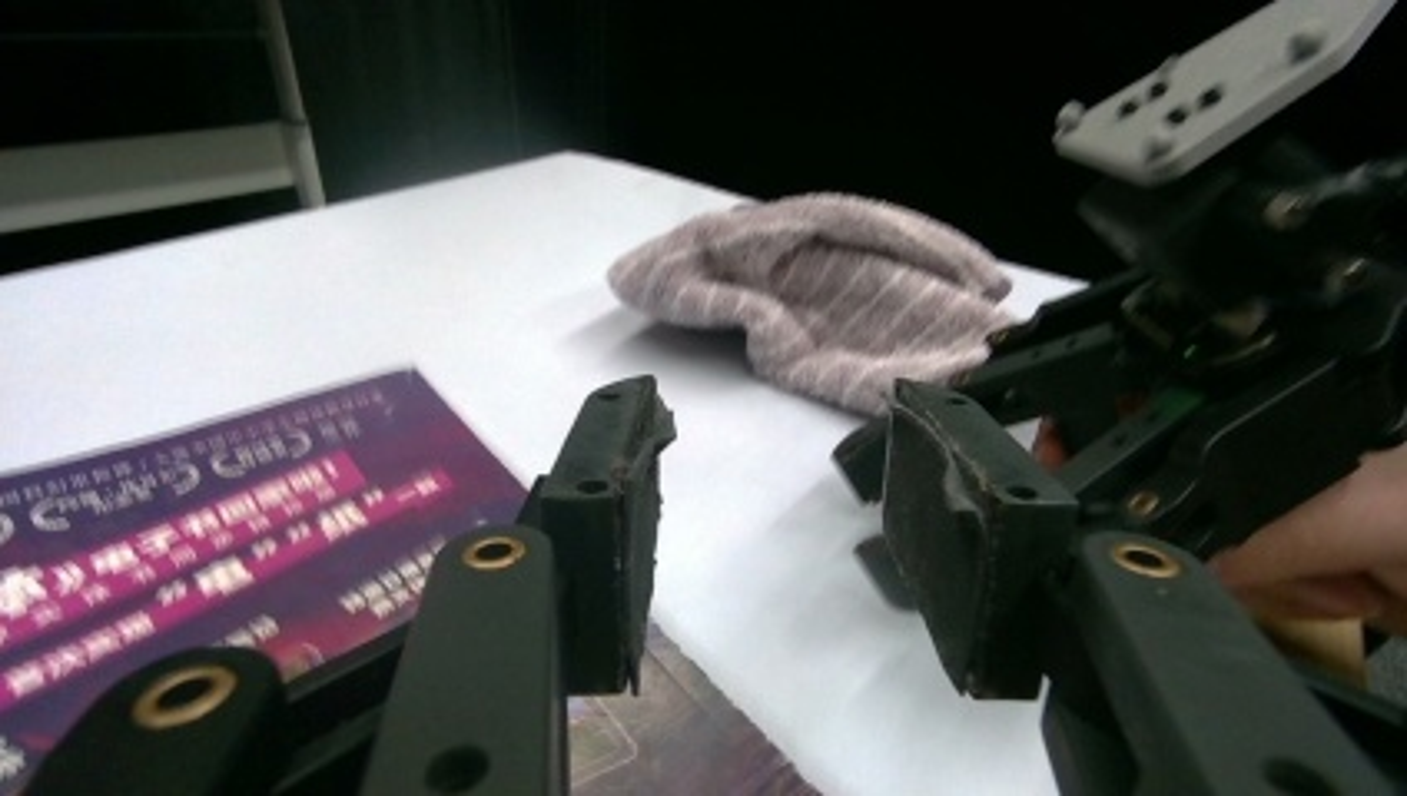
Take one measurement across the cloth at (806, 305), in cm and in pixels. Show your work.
Real size ≈ 8.1 cm
Edges: (780, 383), (842, 198)
Size in the image = √((842 − 780)² + (383 − 198)²) = 195 px
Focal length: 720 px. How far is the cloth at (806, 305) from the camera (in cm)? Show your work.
Depth = focal length × real size / size in the image = 720 × 8.1 / 195 = 29.9 cm
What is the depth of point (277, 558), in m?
0.201
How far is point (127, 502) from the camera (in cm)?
21.1
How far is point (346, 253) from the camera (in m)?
0.399
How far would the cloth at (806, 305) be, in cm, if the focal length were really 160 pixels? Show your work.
Depth = focal length × real size / size in the image = 160 × 8.1 / 195 = 6.6 cm
